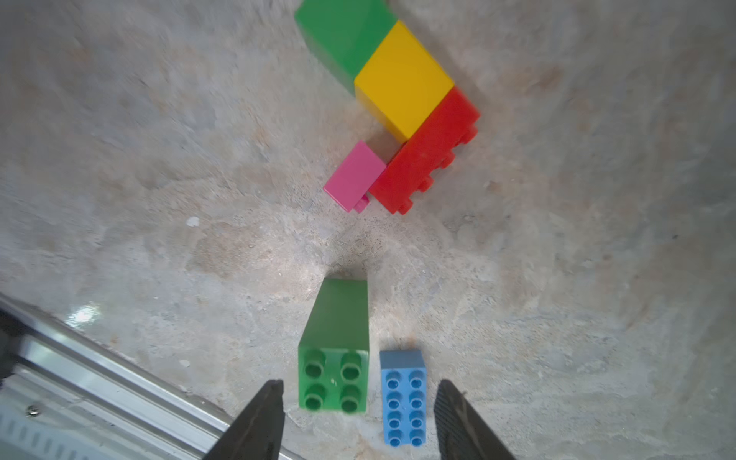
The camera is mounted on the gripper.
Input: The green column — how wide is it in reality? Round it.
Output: About 3 cm.
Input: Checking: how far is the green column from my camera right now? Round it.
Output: 14 cm from the camera.
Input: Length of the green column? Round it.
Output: 8 cm end to end.
